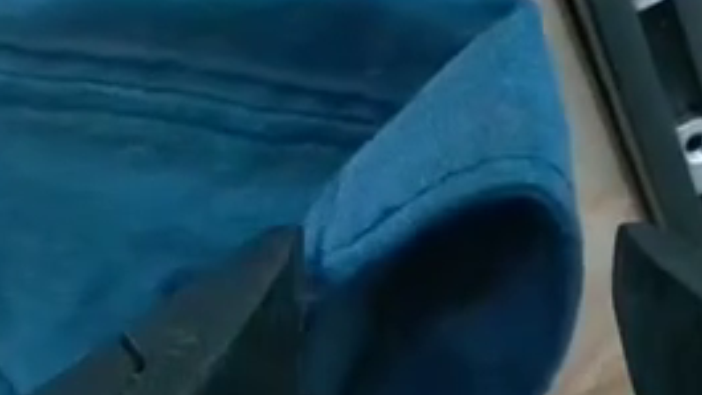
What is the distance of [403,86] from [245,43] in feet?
0.09

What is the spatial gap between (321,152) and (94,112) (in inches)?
1.50

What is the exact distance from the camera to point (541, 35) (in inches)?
5.27

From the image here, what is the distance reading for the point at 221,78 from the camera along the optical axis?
0.14 m

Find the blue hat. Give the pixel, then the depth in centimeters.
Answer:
(30, 216), 14.7 centimeters

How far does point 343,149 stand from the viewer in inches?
5.72

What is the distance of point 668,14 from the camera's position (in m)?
0.14

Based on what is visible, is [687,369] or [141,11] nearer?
[687,369]

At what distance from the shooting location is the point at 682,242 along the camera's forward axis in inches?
3.90

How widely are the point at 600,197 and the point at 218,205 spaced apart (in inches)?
2.86

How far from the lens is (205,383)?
2.72 inches

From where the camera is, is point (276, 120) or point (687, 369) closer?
point (687, 369)

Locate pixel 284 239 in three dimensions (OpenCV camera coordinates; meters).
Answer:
(-0.008, 0.005, 0.102)

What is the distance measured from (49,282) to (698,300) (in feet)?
0.35

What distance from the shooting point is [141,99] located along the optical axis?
5.63 inches

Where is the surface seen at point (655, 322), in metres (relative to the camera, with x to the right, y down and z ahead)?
(0.033, 0.013, 0.092)

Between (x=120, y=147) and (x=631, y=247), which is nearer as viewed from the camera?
(x=631, y=247)

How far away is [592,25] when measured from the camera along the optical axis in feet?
0.45
